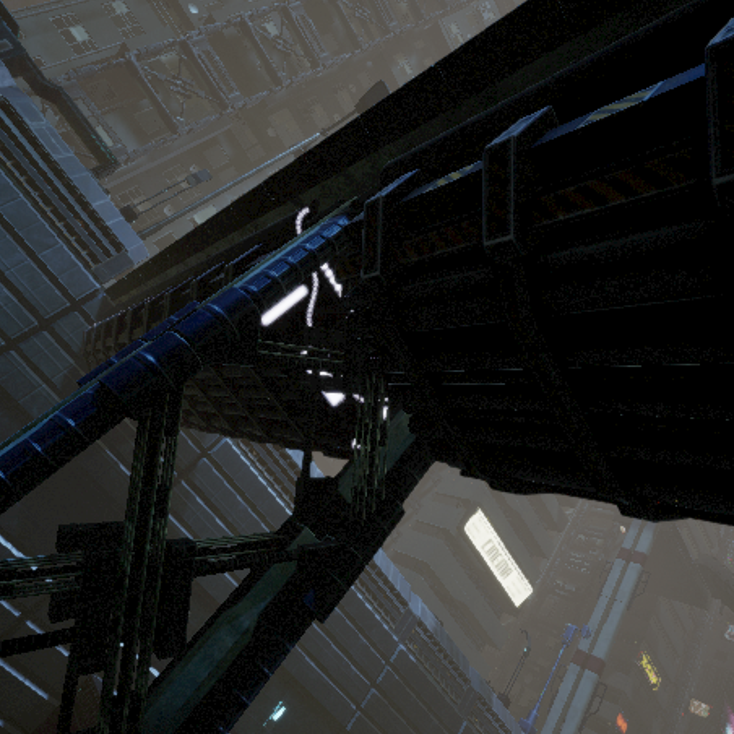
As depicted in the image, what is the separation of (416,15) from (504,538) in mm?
43551

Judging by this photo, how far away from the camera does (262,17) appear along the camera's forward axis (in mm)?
32709

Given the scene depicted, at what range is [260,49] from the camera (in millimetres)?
32167

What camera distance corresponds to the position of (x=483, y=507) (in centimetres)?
4194

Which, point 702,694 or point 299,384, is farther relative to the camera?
point 702,694

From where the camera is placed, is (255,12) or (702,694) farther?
(702,694)

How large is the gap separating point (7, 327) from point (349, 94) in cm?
3237

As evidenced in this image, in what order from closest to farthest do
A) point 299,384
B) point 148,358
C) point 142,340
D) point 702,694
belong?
point 148,358 → point 142,340 → point 299,384 → point 702,694

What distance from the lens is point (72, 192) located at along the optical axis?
16398 millimetres

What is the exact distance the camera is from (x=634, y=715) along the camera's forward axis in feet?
172

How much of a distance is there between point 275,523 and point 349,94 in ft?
109

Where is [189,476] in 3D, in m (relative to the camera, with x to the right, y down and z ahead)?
(-5.68, 3.51, 17.78)

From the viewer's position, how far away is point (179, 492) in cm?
1761

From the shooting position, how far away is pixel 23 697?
15290 mm

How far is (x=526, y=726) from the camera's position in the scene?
1163 inches

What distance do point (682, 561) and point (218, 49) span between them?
2339 inches

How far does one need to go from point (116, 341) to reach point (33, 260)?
5800 mm

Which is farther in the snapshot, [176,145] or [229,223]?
[176,145]

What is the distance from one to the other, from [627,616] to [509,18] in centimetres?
6606

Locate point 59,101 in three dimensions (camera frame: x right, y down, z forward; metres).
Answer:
(-10.82, -9.48, 18.98)

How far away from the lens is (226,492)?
18.5 m

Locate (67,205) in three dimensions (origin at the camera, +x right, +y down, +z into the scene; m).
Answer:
(-9.00, -4.96, 16.41)

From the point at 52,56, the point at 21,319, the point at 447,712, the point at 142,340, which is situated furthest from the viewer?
the point at 52,56
